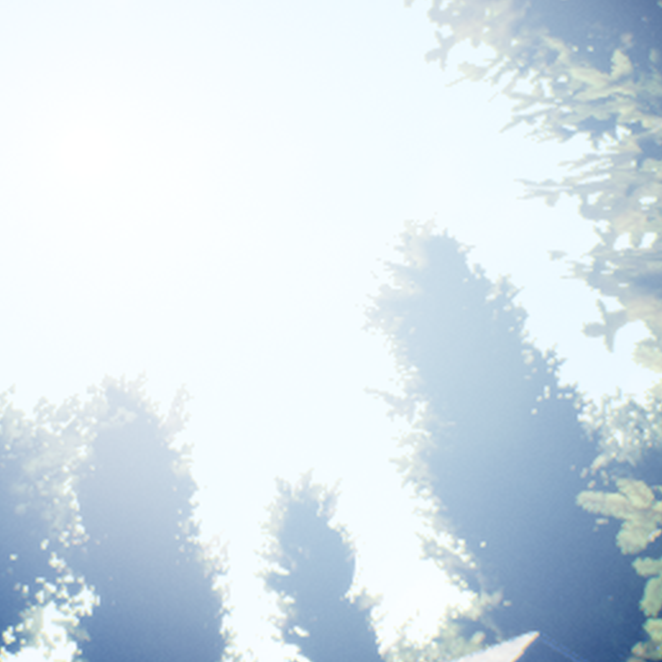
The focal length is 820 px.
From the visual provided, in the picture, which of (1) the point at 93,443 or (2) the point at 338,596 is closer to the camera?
(1) the point at 93,443

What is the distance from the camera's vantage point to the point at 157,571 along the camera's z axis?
3131cm

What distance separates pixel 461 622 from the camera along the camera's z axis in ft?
104

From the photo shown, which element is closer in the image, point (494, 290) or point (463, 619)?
point (463, 619)

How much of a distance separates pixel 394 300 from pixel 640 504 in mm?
30505

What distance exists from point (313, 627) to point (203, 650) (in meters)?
6.83

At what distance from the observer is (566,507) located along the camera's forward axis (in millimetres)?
31463

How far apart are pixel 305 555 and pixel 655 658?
15.0 meters

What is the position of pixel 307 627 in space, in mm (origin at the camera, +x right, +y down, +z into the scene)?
(-1323, 12861, 38572)

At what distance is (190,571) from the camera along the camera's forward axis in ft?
106

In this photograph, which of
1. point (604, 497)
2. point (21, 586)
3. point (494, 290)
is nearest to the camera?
point (604, 497)

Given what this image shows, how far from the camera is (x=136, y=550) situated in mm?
30578

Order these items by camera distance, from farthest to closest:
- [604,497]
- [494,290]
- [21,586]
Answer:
1. [494,290]
2. [21,586]
3. [604,497]

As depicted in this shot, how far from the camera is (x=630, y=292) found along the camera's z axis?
7.93 m

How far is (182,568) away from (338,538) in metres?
10.8

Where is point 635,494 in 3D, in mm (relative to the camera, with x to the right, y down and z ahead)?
(2259, 1180, 6748)

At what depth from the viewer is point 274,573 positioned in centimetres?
3828

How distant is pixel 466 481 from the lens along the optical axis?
33.1 metres

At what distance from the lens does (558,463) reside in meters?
33.4

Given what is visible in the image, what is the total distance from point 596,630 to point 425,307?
13701 millimetres

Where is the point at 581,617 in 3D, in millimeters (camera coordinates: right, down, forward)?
(8155, 9320, 30169)

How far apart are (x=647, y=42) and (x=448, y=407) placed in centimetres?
2504

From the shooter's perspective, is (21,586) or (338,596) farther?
(338,596)
